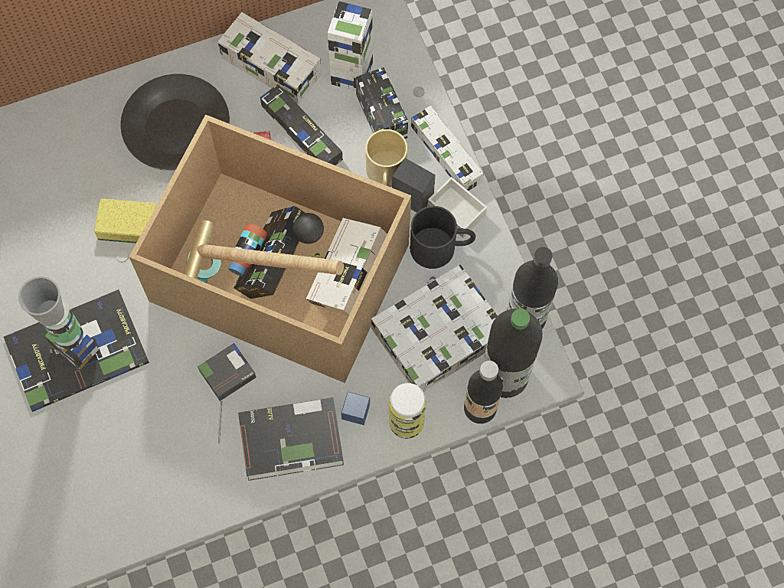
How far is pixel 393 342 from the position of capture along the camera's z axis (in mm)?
2518

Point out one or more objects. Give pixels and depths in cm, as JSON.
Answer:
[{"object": "mug", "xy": [435, 236], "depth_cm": 265.0}, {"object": "plate", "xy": [168, 118], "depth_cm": 273.6}]

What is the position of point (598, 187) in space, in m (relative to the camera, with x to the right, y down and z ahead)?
(0.533, -0.274, 3.603)

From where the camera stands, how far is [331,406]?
2499 millimetres

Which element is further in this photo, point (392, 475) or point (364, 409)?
point (392, 475)

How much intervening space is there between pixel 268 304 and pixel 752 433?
4.537ft

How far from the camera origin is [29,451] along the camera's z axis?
2.502 metres

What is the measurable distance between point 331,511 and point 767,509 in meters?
1.034

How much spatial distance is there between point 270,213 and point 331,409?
417 millimetres

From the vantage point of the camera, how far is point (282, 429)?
8.149ft

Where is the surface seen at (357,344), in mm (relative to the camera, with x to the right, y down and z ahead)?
(-63, 92, 2514)

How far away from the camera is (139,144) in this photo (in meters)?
2.707

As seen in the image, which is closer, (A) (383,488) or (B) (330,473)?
(B) (330,473)

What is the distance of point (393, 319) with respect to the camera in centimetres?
253.3

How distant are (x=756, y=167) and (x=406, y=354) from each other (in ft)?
4.964

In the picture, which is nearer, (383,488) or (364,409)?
(364,409)

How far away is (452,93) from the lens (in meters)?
3.698

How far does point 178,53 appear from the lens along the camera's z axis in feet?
9.160
